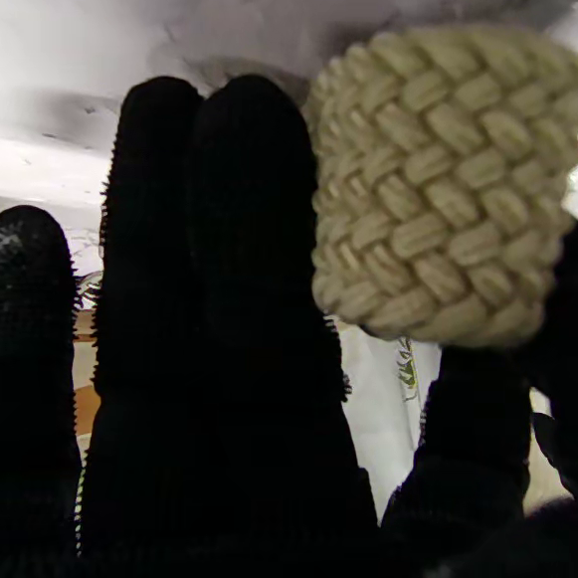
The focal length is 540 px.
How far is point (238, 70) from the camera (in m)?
0.104
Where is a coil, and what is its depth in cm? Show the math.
Location: (447, 180)
Edge pixels: (426, 342), (458, 25)
Span in pixels = sqrt((458 - 426)**2 + (342 - 25)**2) = 319 px
True span ~ 4.1 cm
Depth = focal length * true span / span in pixels = 540 * 4.1 / 319 = 6.9 cm
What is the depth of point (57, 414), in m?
0.111
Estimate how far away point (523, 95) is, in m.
0.067
